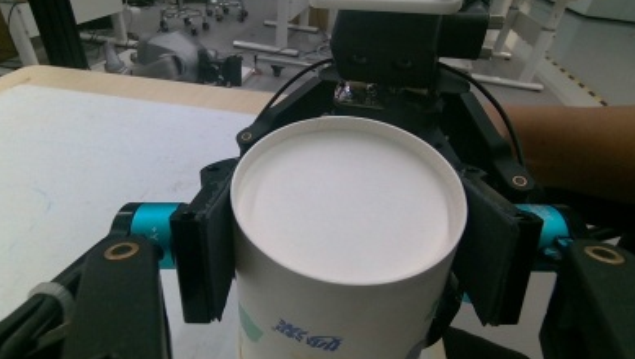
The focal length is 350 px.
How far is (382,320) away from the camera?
0.067 metres

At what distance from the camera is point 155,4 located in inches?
131.60

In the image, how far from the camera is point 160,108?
0.446m

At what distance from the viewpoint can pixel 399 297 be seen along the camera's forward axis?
65 millimetres

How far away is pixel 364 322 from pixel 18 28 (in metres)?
2.293

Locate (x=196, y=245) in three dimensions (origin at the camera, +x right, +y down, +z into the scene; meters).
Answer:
(-0.024, 0.013, 0.071)

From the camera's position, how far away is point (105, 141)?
0.373m

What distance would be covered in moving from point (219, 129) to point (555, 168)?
0.336 m

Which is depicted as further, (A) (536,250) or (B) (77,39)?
(B) (77,39)

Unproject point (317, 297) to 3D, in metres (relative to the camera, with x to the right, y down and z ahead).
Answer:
(0.000, 0.021, 0.063)

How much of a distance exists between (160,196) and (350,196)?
0.278 m

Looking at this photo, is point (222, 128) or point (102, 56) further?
point (102, 56)

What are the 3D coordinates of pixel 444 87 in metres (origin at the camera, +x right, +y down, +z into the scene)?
(0.057, -0.042, 0.161)

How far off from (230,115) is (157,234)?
0.397m

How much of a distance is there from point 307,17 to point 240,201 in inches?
136.95

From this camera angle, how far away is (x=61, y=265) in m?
0.243

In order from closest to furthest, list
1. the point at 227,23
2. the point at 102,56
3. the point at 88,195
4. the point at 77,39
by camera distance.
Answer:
the point at 88,195
the point at 77,39
the point at 102,56
the point at 227,23

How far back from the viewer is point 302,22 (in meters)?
3.222

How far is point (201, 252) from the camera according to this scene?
0.233 ft

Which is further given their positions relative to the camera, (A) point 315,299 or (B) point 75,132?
(B) point 75,132

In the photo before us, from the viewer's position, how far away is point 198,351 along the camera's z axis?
207 millimetres

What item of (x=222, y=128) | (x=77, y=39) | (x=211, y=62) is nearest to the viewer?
(x=222, y=128)

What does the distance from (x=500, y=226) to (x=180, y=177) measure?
1.035ft
